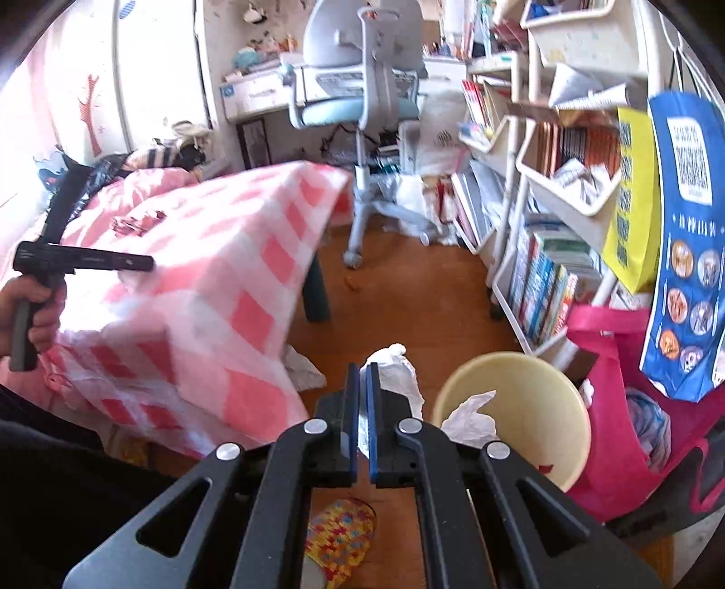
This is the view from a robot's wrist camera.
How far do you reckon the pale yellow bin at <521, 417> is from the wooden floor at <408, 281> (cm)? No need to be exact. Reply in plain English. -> My estimate is 58 cm.
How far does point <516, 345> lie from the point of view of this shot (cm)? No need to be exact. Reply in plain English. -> Depth: 63 cm.
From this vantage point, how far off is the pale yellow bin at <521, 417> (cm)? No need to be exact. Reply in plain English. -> That's 33 cm.
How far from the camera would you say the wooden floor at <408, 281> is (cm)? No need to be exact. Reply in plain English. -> Roughly 85 cm.
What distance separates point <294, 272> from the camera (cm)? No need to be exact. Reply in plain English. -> It's 37 cm away.
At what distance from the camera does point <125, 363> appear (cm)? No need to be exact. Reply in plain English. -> I'd estimate 18 cm.
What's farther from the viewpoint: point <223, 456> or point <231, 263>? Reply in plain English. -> I think point <231, 263>.
